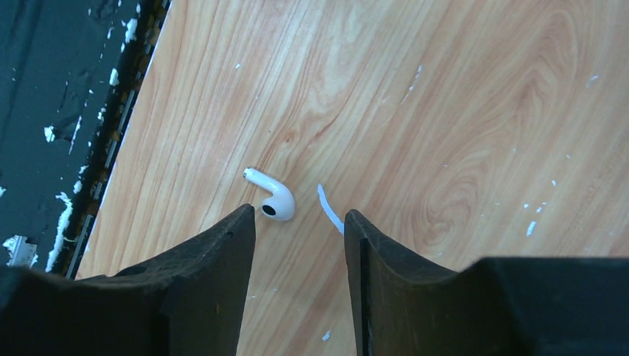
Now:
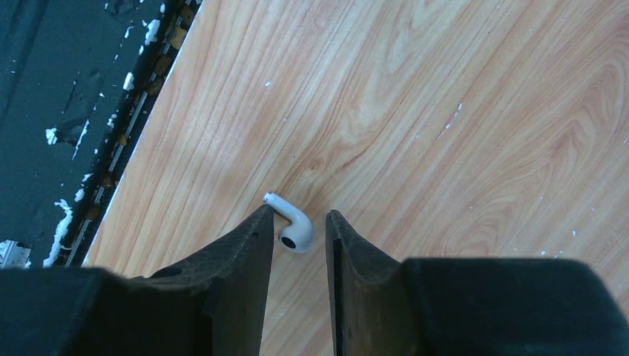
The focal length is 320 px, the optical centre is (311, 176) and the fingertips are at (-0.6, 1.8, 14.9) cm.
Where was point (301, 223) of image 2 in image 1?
[281, 194]
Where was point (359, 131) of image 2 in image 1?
[327, 101]
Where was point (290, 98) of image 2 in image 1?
[259, 76]
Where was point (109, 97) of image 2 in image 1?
[97, 93]
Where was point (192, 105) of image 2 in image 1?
[171, 93]
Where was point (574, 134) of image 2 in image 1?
[535, 84]
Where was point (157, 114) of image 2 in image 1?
[141, 104]
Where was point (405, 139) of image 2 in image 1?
[371, 104]
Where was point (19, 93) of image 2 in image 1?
[19, 97]
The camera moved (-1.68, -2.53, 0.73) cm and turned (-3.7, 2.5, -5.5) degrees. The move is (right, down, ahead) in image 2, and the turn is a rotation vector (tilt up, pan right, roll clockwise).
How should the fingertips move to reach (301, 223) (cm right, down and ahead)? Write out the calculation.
In image 1: (281, 194)
Lens distortion: small
With the camera's turn undone = (281, 194) rotated by (3.7, -2.5, 5.5) degrees = (266, 170)
Disparity in y = 170 - 223 = -53 px
Pixels from centre = 170 - 176 = -6 px
Depth = (focal length · move down - pixels from centre · move ahead) / disparity = (320 · (-2.53) - (-6) · 0.73) / (-53) = (-809.6 - (-4.38)) / (-53) = -805.22 / (-53) = 15.2 cm
Right of the camera = (x - centre x) · depth / focal length = (301 - 311) · 15.2 / 320 = -0.5 cm
Down from the camera = (y - centre y) · depth / focal length = (223 - 176) · 15.2 / 320 = 2.2 cm
From the fingertips = (right, down, depth) - fingertips = (-0.5, 2.2, 15.2) - (-0.6, 1.8, 14.9) = (0.1, 0.4, 0.3) cm
Is that point where the fingertips would close? yes
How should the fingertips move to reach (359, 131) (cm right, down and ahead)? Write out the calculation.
In image 1: (327, 101)
Lens distortion: small
With the camera's turn undone = (327, 101) rotated by (3.7, -2.5, 5.5) degrees = (321, 80)
Disparity in y = 80 - 131 = -51 px
Pixels from centre = 80 - 176 = -96 px
Depth = (focal length · move down - pixels from centre · move ahead) / disparity = (320 · (-2.53) - (-96) · 0.73) / (-51) = (-809.6 - (-70.08)) / (-51) = -739.52 / (-51) = 14.5 cm
Right of the camera = (x - centre x) · depth / focal length = (359 - 311) · 14.5 / 320 = 2.2 cm
Down from the camera = (y - centre y) · depth / focal length = (131 - 176) · 14.5 / 320 = -2.0 cm
From the fingertips = (right, down, depth) - fingertips = (2.2, -2.0, 14.5) - (-0.6, 1.8, 14.9) = (2.8, -3.8, -0.4) cm
Is that point where the fingertips would close? no
